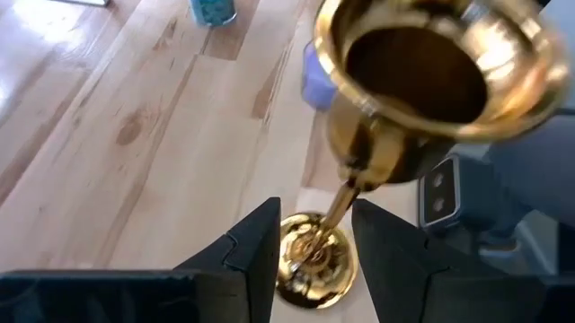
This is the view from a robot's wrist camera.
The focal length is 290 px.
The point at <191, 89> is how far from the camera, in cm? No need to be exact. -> 28 cm from the camera.
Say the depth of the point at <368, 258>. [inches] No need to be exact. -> Depth: 3 in.
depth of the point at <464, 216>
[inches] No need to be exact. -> Estimated at 7 in.
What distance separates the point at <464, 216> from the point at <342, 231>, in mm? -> About 81 mm.
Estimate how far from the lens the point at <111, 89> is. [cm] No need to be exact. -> Roughly 27 cm from the viewpoint.
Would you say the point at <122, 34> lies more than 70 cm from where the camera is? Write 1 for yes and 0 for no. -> 0
